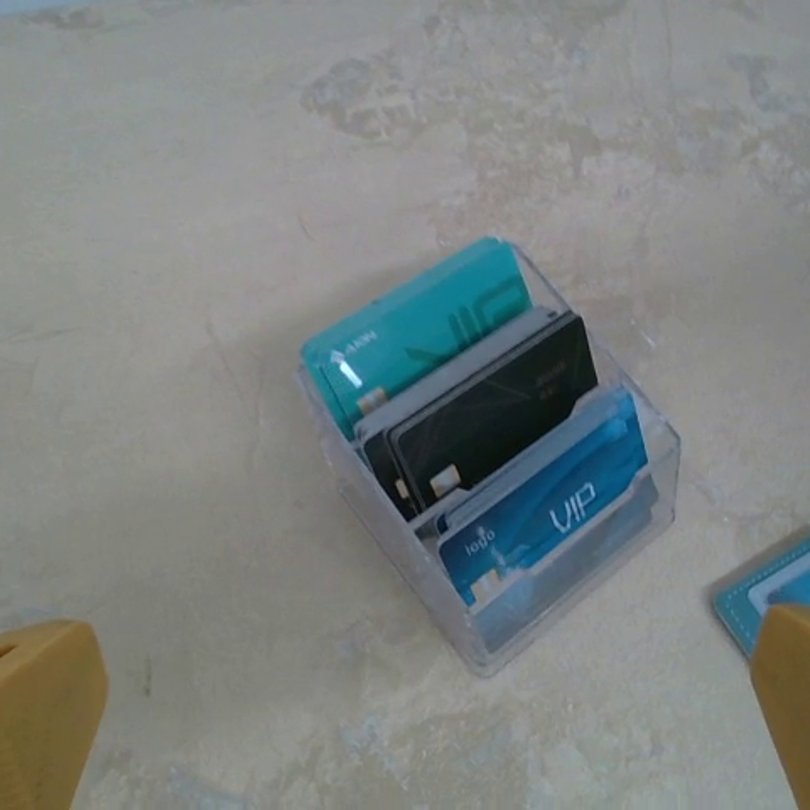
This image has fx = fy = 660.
1. If this photo were rotated 90 degrees counterclockwise, would the blue credit card near (540, 513) end up nearer the bottom or top? Return JSON.
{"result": "top"}
2. Going to the blue credit card near (540, 513) and then back again, does the gripper move leftward first, in the camera's view? Return JSON.
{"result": "no"}
